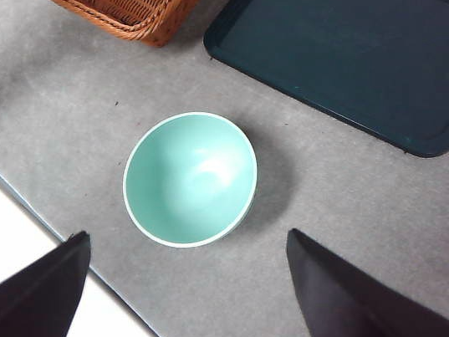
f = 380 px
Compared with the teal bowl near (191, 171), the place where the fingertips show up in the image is lower.
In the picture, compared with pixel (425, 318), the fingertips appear higher.
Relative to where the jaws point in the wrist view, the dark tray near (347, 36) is 0.043m up.
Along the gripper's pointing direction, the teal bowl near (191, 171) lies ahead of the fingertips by 0.238m.
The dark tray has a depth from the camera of 0.376m.
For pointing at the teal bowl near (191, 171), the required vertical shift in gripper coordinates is down.
